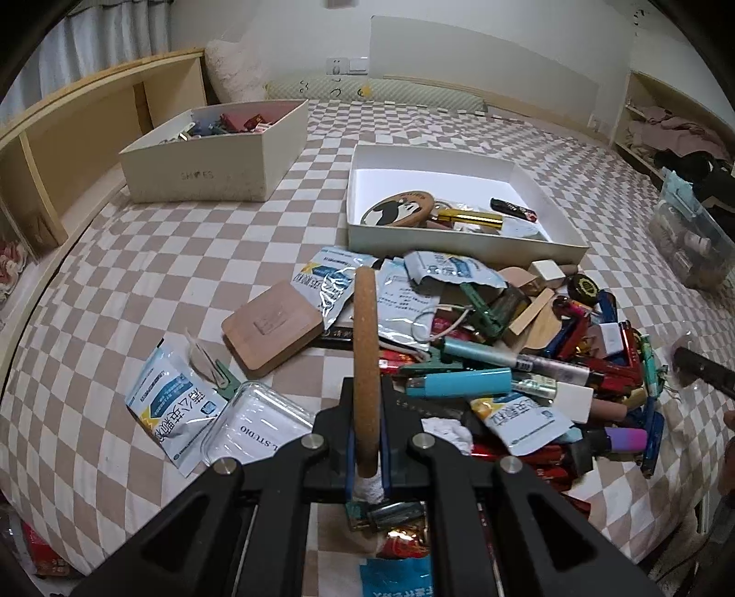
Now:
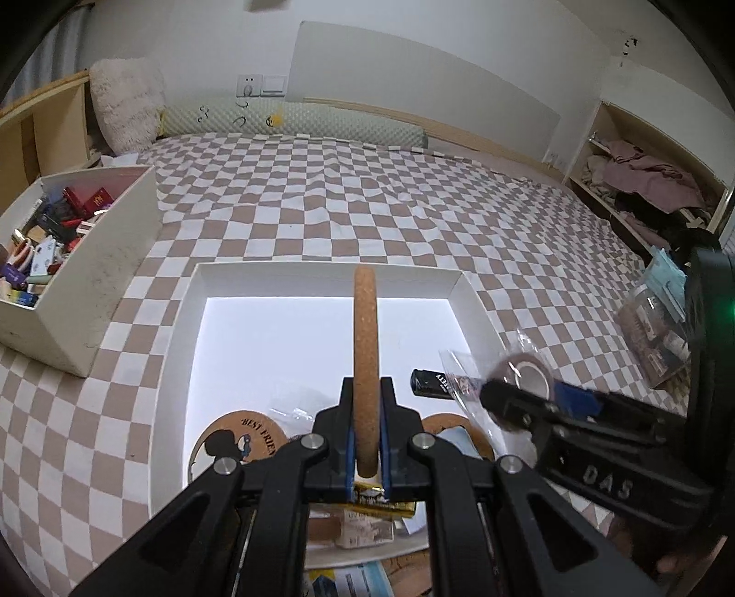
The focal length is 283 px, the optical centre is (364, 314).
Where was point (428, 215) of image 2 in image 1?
[492, 147]
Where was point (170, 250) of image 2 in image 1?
[319, 152]
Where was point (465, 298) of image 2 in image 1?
[521, 176]
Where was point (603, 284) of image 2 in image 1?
[636, 210]
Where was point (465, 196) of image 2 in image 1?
[519, 142]
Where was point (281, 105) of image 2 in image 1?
[367, 80]
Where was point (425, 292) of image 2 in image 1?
[493, 175]
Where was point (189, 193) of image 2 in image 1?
[318, 129]
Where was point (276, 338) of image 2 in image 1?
[407, 183]
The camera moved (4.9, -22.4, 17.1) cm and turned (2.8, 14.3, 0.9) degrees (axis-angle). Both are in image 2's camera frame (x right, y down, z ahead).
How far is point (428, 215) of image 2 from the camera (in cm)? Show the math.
Match in image 1: (492, 147)
Lens distortion: too large to triangulate
Depth ≈ 51.2 cm
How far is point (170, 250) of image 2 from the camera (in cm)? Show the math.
Match in image 1: (319, 152)
Lens distortion: too large to triangulate
Depth ≈ 32.4 cm
